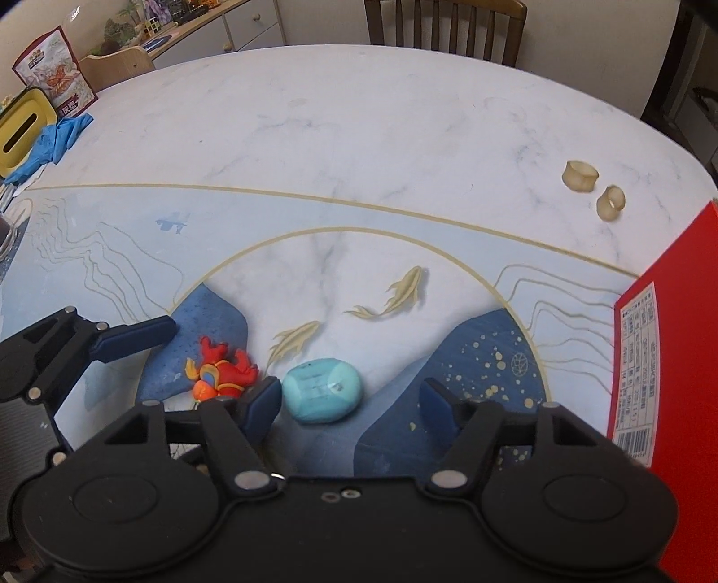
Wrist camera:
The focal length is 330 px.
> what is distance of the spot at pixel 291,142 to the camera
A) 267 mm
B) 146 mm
A
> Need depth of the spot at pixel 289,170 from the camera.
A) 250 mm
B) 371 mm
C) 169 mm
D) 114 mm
A
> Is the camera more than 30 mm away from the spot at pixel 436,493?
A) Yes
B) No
A
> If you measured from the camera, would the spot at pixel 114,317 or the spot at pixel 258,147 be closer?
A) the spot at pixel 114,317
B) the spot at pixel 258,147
A
